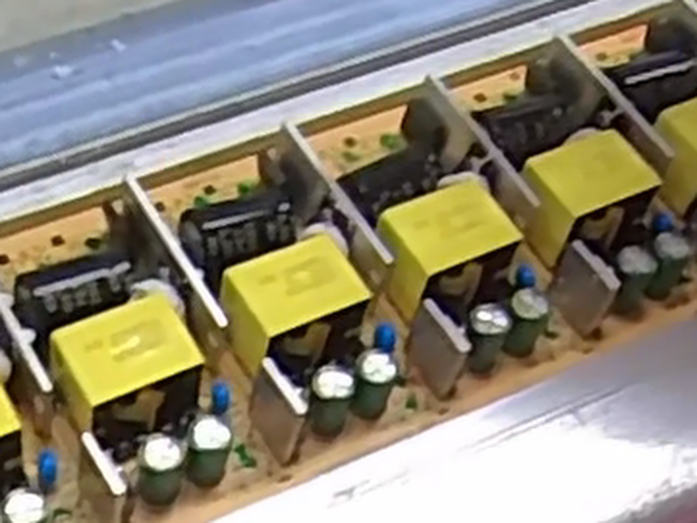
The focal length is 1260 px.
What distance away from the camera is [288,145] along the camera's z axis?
337 mm

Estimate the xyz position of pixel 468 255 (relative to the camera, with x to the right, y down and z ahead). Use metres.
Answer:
(0.028, -0.001, 0.310)

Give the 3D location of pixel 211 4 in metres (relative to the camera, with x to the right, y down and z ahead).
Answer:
(-0.040, -0.073, 0.366)

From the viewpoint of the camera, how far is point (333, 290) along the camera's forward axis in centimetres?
29.7

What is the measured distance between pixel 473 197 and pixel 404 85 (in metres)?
0.058

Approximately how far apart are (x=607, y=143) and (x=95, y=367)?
150 millimetres

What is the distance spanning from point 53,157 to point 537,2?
0.510 ft

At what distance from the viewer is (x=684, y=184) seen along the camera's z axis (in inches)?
13.81

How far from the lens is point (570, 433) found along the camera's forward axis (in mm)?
297

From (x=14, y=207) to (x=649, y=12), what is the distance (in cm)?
20.4

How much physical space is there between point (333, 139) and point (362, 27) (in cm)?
3.6

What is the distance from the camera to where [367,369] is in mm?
293

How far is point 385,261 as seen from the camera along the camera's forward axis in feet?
1.013

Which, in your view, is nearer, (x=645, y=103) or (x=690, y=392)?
(x=690, y=392)

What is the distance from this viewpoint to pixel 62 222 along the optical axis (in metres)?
0.320

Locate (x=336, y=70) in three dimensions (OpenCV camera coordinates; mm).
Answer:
(-4, -53, 362)

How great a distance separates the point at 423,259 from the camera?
1.006 feet

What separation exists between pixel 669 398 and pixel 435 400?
0.054 meters

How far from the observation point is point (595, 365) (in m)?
0.314
